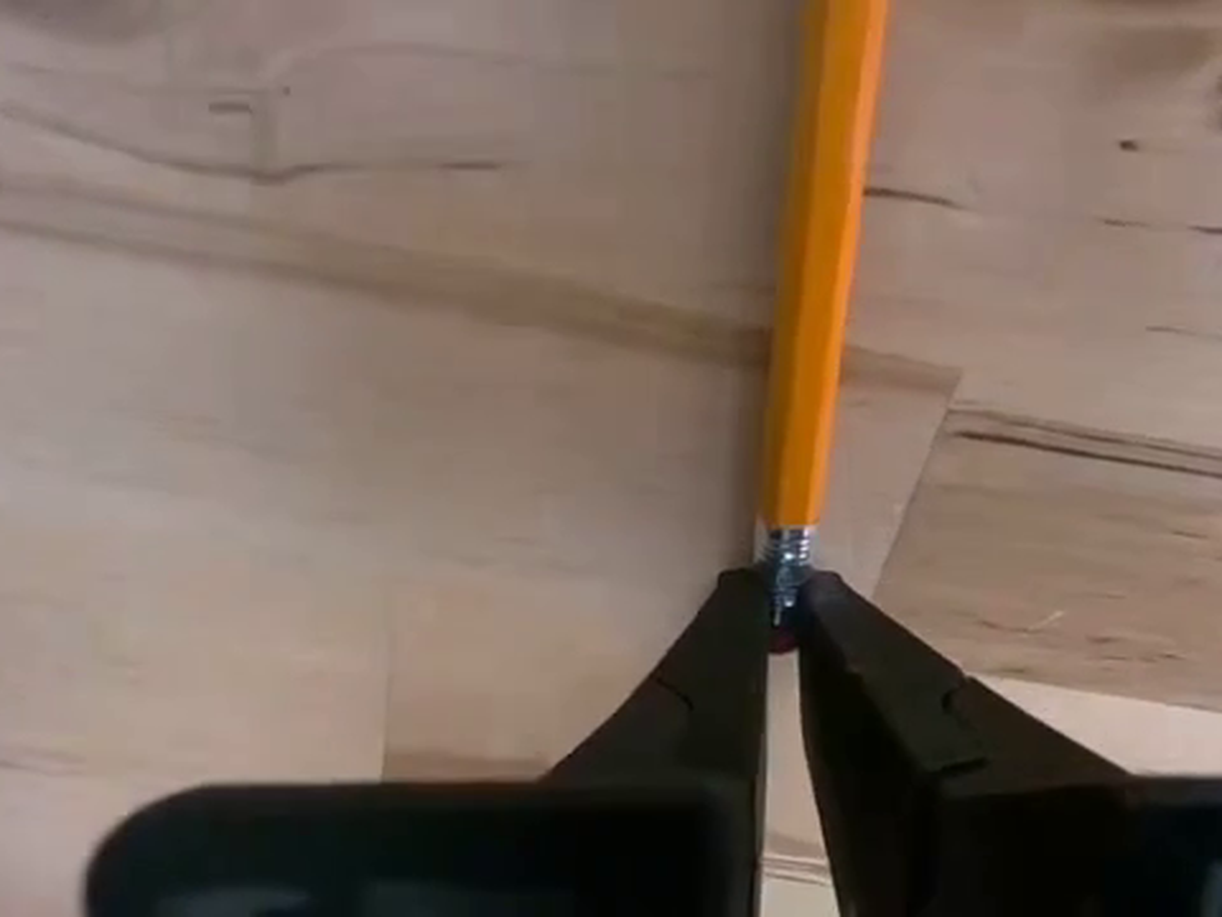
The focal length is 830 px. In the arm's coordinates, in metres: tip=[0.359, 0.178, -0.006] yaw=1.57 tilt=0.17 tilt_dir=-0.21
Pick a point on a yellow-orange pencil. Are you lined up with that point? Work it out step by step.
Yellow-orange pencil: at (823, 255)
Spot straight below the gripper: (792, 591)
Offset right in the picture ≈ 0.001 m
Offset up in the picture ≈ 0.046 m
Picture right, in the arm's axes = (cos(yaw), sin(yaw)) = (cos(1.57), sin(1.57)) = (0.001, 1.000)
Picture up, in the arm's axes = (-sin(yaw), cos(yaw)) = (-1.000, 0.001)
Move = offset right * picture right + offset up * picture up = 0.001 * (0.001, 1.000) + 0.046 * (-1.000, 0.001) = (-0.046, 0.001) m
Target = tip + move = (0.359, 0.178) + (-0.046, 0.001) = (0.313, 0.179) m
Length of the move = sqrt((-0.046)^2 + 0.001^2) = 0.046 m
Lined up (within 0.02 m)? 0.046 >= 0.02, so no
